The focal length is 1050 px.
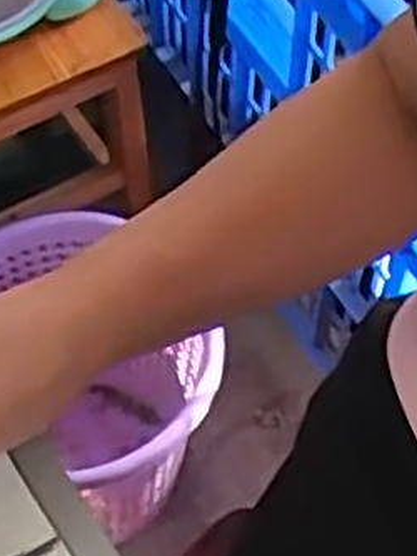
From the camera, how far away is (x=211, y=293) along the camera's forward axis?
39.5cm

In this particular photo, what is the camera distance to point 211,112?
3.377 ft

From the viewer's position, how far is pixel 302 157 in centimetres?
40.9

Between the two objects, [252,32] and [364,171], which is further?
[252,32]

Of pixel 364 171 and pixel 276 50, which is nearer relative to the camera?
pixel 364 171

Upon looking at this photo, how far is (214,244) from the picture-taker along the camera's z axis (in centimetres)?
38.6

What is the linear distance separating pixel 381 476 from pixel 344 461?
0.067ft

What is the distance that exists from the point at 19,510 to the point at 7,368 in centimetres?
5.9

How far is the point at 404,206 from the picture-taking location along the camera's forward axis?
43.3cm

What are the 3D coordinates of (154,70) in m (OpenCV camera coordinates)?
(-0.060, -0.226, 1.148)

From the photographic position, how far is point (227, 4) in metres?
0.910

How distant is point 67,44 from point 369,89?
1.908 feet

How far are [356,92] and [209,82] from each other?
597 mm

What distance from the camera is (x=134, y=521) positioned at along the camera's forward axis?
107.5 centimetres

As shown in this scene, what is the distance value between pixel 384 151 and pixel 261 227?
0.061 meters

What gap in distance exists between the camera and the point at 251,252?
15.73 inches

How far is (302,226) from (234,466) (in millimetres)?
781

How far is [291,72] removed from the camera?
2.949 ft

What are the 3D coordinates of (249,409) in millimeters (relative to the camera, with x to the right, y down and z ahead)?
(45, 146, 1162)

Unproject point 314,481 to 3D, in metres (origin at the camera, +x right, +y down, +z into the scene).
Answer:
(0.057, 0.110, 0.569)
